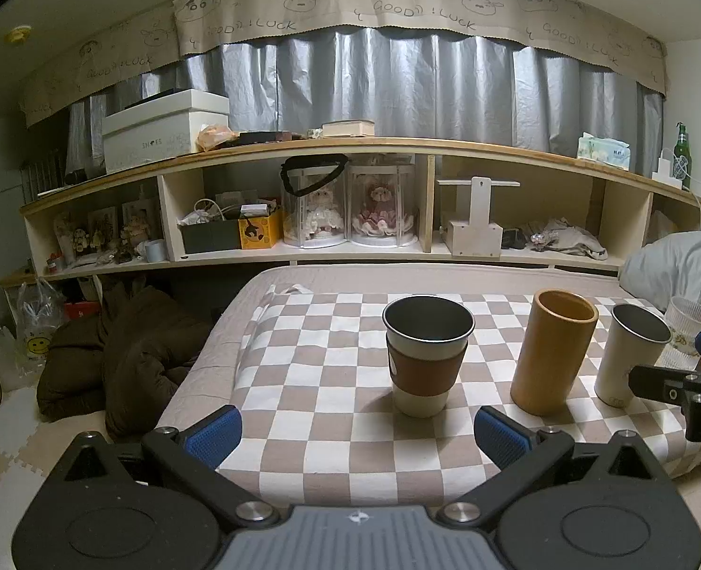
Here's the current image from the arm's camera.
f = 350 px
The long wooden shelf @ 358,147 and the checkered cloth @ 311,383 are 59.5 cm apart.
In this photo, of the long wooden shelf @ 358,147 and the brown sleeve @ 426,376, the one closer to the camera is the brown sleeve.
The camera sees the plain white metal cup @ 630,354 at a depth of 28.2 cm.
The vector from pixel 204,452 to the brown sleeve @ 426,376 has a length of 23.4 cm.
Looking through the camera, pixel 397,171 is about 87.3 cm away.
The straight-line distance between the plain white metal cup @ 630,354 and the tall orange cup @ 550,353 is 10.6 cm.
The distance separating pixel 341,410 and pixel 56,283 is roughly 128.0 cm.
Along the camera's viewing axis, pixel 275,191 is 109.3 cm out.
